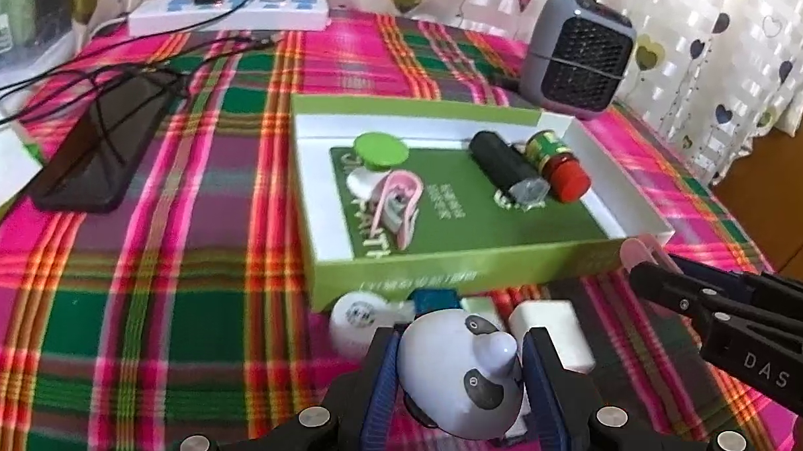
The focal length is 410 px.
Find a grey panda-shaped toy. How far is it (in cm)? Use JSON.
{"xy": [459, 380], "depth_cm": 10.4}
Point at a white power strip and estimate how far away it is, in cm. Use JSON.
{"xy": [280, 15], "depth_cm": 38.8}
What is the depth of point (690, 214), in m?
0.37
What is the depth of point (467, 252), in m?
0.18
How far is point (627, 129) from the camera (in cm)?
47.9
